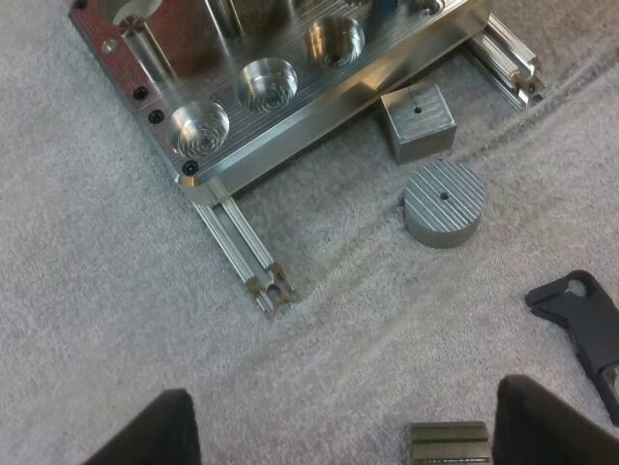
If an object sitting exactly at the photo's centre swapped places with the round grey disc at 443,194, which way would the round grey disc at 443,194 move, left or right?
left
Cutting the print down the middle and keeping only the right piece, would you still have most of the black bracket at 574,302?
yes
Looking at a see-through print of this image from behind, is the black bracket at 574,302 to the left or right of the round grey disc at 443,194?
left
